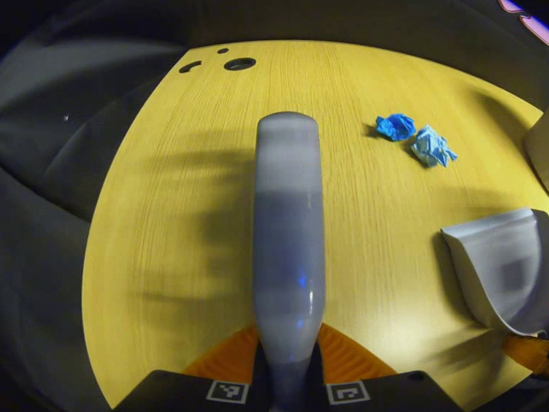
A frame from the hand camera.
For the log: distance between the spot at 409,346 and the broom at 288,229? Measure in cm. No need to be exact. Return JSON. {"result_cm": 18}
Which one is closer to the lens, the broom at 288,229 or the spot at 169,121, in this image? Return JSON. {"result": "broom at 288,229"}
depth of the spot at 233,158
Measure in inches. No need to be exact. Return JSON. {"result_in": 9}
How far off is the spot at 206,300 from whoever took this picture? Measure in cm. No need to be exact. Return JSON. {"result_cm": 18}
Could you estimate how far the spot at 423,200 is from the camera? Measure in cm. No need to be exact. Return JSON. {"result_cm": 21}
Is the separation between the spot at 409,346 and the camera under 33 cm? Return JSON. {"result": true}
